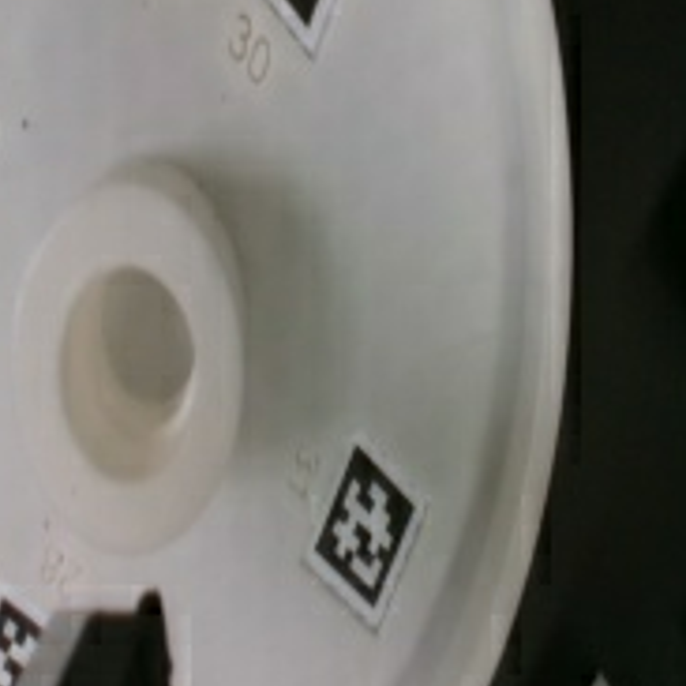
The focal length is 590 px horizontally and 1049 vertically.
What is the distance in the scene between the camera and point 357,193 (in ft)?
0.475

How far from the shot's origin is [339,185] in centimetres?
14.4

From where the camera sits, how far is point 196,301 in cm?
11.7

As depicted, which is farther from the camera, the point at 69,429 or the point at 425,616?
the point at 425,616

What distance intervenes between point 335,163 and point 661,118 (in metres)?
0.090

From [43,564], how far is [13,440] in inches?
0.74

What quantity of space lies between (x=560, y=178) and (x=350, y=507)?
73 mm

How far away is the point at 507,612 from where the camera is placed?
0.169 metres

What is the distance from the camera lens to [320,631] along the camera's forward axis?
16.2cm

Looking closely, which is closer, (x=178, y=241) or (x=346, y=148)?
(x=178, y=241)

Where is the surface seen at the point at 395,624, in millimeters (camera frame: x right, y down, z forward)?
(15, 44, 165)

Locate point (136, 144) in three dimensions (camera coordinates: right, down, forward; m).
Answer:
(-0.046, -0.025, 0.136)

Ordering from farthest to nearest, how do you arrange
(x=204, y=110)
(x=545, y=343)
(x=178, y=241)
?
(x=545, y=343) > (x=204, y=110) > (x=178, y=241)

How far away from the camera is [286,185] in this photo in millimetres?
143

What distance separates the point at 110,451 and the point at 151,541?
0.048ft

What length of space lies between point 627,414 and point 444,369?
5.8 centimetres

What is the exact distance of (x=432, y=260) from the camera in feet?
0.492

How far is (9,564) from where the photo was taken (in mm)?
148

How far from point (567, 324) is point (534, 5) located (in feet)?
0.163

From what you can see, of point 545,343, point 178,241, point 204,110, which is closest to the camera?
point 178,241

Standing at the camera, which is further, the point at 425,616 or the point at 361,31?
the point at 425,616

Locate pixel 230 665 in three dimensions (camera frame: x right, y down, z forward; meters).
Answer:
(-0.029, 0.048, 0.159)

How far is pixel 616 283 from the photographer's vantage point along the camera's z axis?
16.2 centimetres
